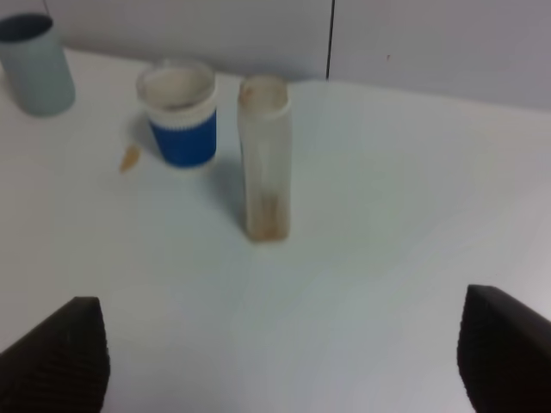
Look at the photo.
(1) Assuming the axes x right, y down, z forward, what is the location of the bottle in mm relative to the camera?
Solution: [-9, -77, 388]
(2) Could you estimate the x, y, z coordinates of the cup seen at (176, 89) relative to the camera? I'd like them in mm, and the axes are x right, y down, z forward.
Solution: [-97, -114, 511]
